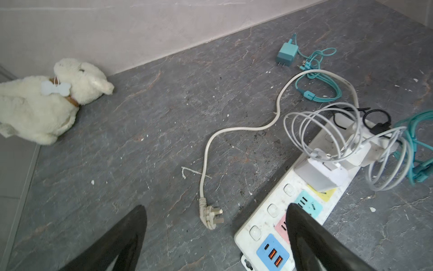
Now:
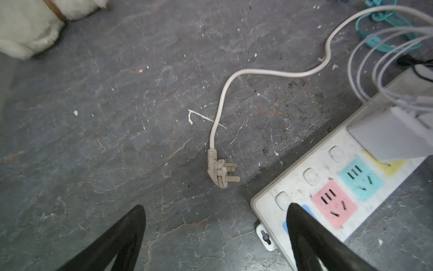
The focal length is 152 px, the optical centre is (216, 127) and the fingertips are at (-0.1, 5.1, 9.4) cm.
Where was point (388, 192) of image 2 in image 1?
[326, 214]
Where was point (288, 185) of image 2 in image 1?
[257, 220]
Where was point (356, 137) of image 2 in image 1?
[300, 175]
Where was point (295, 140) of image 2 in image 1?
[263, 180]
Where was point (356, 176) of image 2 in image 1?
[303, 205]
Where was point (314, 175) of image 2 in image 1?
[274, 209]
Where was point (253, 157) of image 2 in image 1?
[233, 199]
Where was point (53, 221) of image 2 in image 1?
out of view
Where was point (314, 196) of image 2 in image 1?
[276, 225]
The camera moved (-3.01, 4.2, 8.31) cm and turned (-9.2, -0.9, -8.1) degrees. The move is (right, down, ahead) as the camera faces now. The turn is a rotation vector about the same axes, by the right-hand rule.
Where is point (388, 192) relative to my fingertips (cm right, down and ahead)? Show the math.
Match in image 1: (326, 214)
Lens distortion: small
Without the rotation = (326, 214) rotated by (9.2, 0.9, 8.1) degrees = (310, 198)
Disparity in x = 310 - 388 = -78 px
Pixels from centre = 310 - 216 = 94 px
Depth = (focal length * move right - pixels from centre * move ahead) / disparity = (152 * (-3.01) - 94 * 8.31) / (-78) = (-457.52 - 781.14) / (-78) = -1238.66 / (-78) = 15.9 cm
Right of the camera ≈ 18.0 cm
Down from the camera ≈ 6.3 cm
Offset = (right, down, depth) - fingertips = (18.0, 6.3, 15.9) - (-0.1, 5.1, 9.4) = (18.1, 1.2, 6.5) cm
If I closed now, would that point be between the fingertips? no
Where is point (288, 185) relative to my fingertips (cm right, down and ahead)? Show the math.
Match in image 1: (257, 220)
Lens distortion: small
Without the rotation = (257, 220) rotated by (9.2, 0.9, 8.1) degrees = (245, 194)
Disparity in x = 245 - 288 = -43 px
Pixels from centre = 245 - 216 = 29 px
Depth = (focal length * move right - pixels from centre * move ahead) / disparity = (152 * (-3.01) - 29 * 8.31) / (-43) = (-457.52 - 240.99) / (-43) = -698.51 / (-43) = 16.2 cm
Right of the camera ≈ 7.7 cm
Down from the camera ≈ 5.8 cm
Offset = (right, down, depth) - fingertips = (7.7, 5.8, 16.2) - (-0.1, 5.1, 9.4) = (7.8, 0.7, 6.8) cm
If I closed now, would that point be between the fingertips? no
